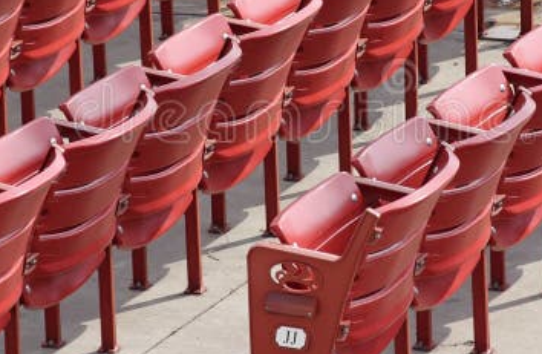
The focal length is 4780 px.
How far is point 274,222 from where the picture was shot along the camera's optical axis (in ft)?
34.7

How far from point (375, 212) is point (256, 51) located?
2.23 meters

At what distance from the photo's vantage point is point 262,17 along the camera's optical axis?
12.9m

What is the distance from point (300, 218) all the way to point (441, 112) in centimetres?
101

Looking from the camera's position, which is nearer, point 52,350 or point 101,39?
point 52,350

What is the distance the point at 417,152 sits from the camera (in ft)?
36.9

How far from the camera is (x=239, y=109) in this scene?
1233 centimetres

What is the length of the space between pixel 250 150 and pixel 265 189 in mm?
752

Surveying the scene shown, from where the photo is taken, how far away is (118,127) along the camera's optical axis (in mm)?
11018

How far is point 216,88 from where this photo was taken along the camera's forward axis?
11796 millimetres

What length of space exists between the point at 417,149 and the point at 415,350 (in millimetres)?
711

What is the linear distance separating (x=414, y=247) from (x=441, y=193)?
9.1 inches

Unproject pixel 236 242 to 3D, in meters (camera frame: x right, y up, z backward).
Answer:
(-0.09, -0.18, -13.01)

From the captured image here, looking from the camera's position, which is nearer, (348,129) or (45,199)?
(45,199)

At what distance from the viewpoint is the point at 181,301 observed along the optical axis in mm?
12329

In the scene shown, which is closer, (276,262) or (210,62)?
(276,262)

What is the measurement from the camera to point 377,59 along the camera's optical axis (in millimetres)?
13534

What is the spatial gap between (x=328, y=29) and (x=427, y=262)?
187 cm

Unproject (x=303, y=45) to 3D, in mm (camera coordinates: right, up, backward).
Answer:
(88, 354, -12855)

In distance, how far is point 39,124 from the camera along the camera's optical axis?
37.1 feet

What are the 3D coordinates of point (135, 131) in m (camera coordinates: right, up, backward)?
(-0.31, 0.11, -11.12)
